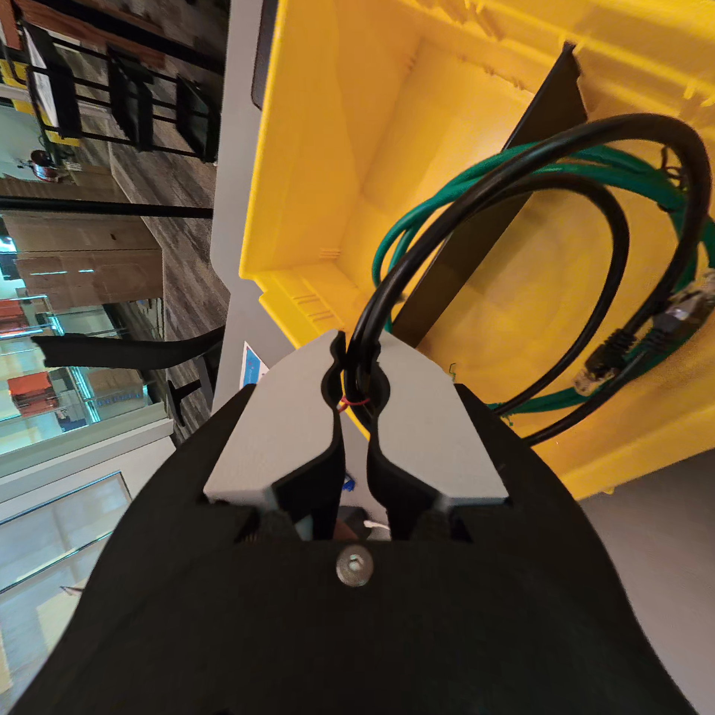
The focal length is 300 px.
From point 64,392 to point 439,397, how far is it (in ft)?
18.36

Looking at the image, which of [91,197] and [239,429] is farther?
[91,197]

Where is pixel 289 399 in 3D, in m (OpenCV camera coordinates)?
(-0.020, 0.012, 0.087)

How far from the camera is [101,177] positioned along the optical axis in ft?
10.22

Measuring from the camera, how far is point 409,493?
0.07 metres

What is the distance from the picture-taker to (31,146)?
3.74m

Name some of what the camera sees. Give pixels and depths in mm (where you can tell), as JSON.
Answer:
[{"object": "coiled black ethernet cord", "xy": [431, 242]}, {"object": "green ethernet cord", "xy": [580, 170]}, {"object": "black divider", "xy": [542, 116], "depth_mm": 129}, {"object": "yellow bin", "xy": [309, 174], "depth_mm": 235}]

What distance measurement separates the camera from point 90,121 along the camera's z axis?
9.943 ft

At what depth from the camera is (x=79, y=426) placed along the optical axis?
159.35 inches

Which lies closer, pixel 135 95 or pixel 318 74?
pixel 318 74

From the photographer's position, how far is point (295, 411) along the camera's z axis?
0.274 ft

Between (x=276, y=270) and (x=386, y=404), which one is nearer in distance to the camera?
(x=386, y=404)

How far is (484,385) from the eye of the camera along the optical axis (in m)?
0.25

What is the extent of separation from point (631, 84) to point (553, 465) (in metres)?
0.19

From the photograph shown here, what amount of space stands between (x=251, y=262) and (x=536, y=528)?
0.27 meters

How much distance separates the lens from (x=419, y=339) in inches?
10.53

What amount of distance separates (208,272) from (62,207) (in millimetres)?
1083

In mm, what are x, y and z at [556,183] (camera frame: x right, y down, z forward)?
(79, -70, 120)
